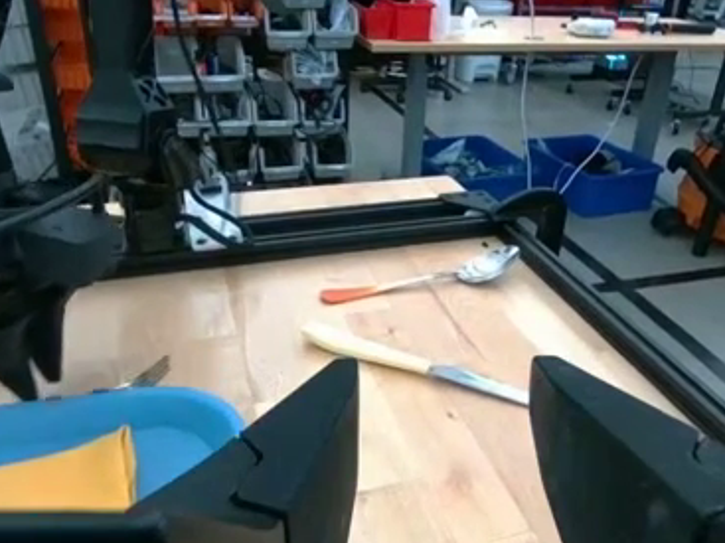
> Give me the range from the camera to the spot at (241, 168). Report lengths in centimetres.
around 222.4 centimetres
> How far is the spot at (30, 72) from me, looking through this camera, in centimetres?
around 233.4 centimetres
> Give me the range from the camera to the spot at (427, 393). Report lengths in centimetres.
around 46.8 centimetres
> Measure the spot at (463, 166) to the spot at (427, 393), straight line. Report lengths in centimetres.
around 226.8 centimetres
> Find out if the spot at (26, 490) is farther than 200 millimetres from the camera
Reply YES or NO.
YES
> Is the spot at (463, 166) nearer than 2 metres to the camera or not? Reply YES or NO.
NO
